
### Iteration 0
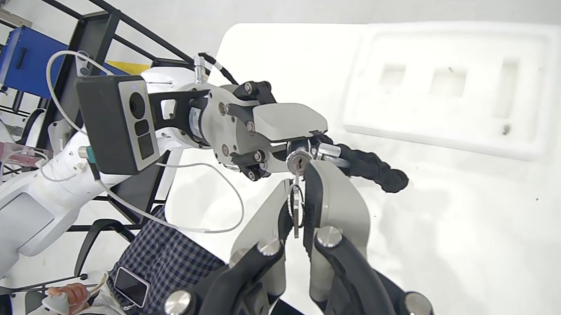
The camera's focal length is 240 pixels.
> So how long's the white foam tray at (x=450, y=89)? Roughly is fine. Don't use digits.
Thirty-three centimetres.

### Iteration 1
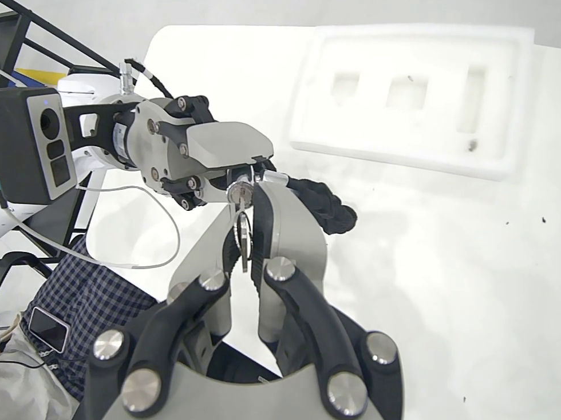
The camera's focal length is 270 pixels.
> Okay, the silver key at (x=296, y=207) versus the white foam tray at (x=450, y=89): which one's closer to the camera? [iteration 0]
The silver key.
